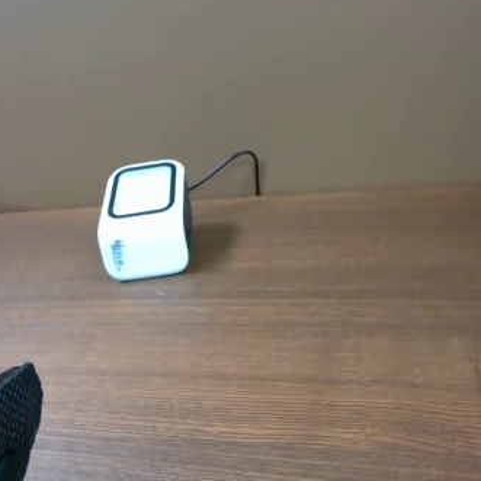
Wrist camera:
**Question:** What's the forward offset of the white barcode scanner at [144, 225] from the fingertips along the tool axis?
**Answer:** Approx. 0.356 m.

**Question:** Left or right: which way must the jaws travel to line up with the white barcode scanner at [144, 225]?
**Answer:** Left, I think.

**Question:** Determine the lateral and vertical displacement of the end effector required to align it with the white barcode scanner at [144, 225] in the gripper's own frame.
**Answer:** Shift 0.126 m left and 0.133 m down.

